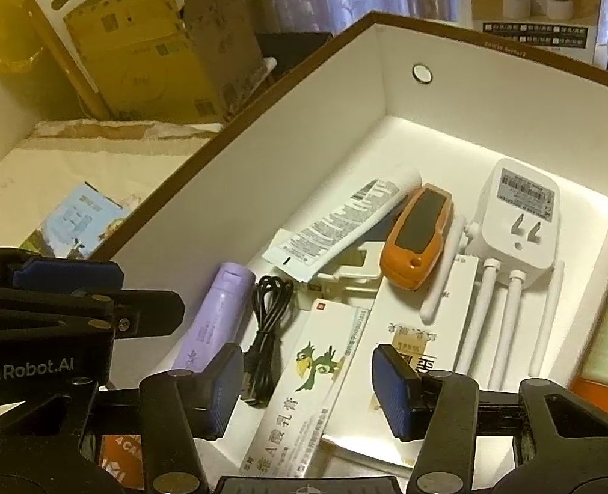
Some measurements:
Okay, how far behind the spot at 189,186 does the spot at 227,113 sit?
~80.1 centimeters
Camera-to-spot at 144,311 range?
~16.5 centimeters
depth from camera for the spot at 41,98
~127.7 centimeters
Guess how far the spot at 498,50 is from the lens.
~29.7 centimeters
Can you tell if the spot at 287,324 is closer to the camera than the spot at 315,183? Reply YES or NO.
YES
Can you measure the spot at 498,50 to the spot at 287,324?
~26.2 centimeters
